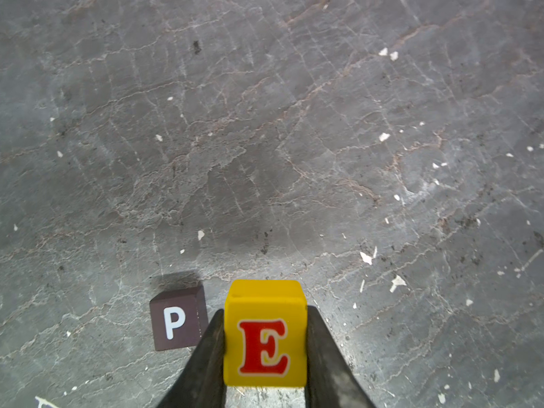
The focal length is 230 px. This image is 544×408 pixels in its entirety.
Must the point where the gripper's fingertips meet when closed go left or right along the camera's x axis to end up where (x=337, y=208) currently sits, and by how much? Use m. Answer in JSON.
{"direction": "right", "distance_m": 0.045}

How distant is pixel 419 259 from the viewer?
0.149 metres

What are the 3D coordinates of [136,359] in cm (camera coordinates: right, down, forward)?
(-9.0, 9.6, 15.2)

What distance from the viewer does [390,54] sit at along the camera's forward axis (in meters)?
0.149

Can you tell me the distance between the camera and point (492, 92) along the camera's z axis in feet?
0.486

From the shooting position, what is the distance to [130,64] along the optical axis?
151 millimetres

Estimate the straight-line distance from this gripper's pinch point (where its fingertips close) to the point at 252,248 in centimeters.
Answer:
5.8

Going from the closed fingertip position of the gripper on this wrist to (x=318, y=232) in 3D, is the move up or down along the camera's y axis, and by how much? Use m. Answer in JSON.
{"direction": "up", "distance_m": 0.030}

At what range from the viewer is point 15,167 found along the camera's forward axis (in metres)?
0.153

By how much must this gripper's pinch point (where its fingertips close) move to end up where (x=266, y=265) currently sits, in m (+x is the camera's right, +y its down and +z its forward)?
(-0.002, -0.010, 0.054)

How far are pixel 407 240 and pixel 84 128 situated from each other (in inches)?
8.93

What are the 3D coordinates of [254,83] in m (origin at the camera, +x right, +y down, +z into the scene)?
(-0.012, -0.076, 0.150)

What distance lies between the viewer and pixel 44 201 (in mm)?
152

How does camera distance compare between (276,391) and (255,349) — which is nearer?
(255,349)

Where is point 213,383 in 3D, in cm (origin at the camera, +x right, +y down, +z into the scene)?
(-1.8, 5.1, 7.0)

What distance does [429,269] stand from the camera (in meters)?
0.149

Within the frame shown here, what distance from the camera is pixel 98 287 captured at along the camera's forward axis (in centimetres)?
15.2

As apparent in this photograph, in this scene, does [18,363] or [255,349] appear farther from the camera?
[18,363]

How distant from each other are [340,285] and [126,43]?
0.686 ft

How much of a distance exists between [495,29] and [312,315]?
0.205 meters

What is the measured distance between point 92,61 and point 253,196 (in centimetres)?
14.2

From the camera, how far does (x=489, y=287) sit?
149mm

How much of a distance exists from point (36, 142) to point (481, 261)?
30.5 centimetres

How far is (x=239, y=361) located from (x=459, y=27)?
218 millimetres
